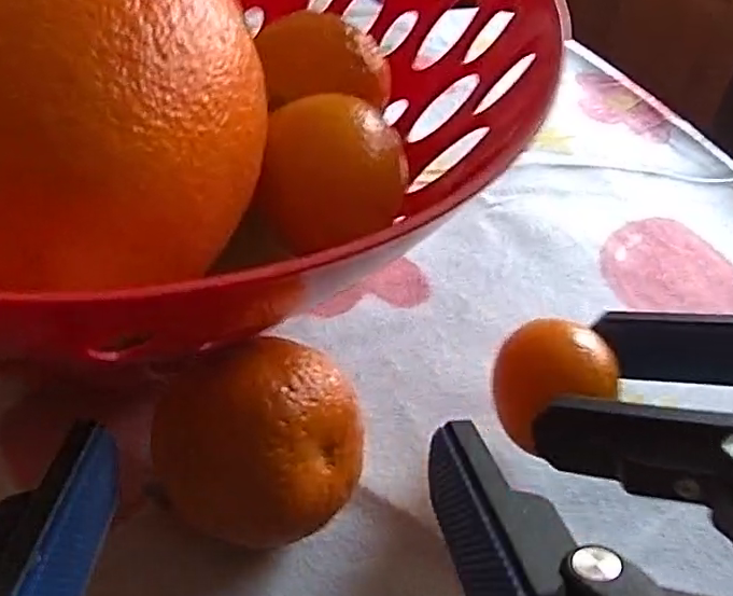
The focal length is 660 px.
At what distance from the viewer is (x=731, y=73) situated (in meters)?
1.09

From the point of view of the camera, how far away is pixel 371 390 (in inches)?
7.15

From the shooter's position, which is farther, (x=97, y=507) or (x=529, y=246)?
(x=529, y=246)

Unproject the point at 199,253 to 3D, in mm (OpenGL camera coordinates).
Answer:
(-28, 7, -110)

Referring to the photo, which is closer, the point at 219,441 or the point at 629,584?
the point at 629,584

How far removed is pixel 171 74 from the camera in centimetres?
9.6

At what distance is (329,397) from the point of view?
0.13 meters

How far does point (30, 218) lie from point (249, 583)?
0.10 metres

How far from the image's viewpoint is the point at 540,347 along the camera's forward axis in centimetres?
15.3

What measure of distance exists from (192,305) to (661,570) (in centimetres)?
14.6

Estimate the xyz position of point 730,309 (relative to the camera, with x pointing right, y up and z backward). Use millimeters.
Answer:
(145, -6, -233)

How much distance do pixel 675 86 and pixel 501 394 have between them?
1.31 meters

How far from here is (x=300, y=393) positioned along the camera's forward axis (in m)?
0.13

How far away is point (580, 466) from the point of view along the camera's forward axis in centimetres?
13.6

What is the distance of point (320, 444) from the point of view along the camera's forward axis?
0.13m

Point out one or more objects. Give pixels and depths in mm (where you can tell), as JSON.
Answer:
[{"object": "red slotted basket", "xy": [498, 111]}, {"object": "mandarin", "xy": [256, 440], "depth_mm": 122}]

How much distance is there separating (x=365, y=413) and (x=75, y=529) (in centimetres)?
9.7

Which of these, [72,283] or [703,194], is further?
[703,194]
